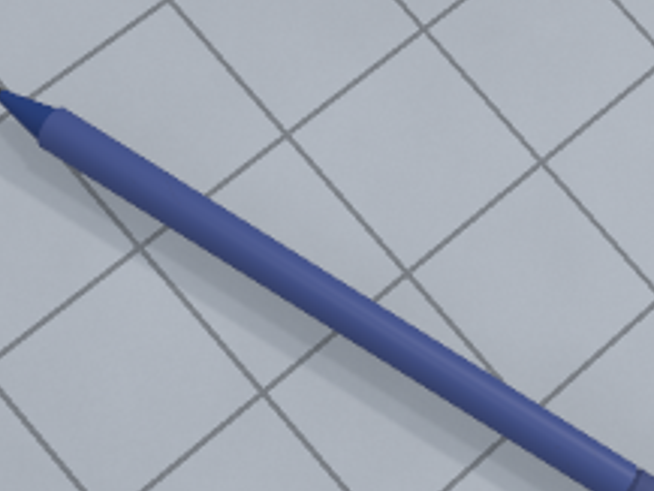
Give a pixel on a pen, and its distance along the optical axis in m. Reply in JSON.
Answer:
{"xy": [357, 317], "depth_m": 0.168}

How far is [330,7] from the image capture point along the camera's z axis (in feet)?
0.630

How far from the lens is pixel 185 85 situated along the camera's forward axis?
186 mm

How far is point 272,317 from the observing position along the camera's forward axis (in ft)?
0.576

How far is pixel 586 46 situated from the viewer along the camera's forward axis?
7.59 inches

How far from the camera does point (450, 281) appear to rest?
179 millimetres
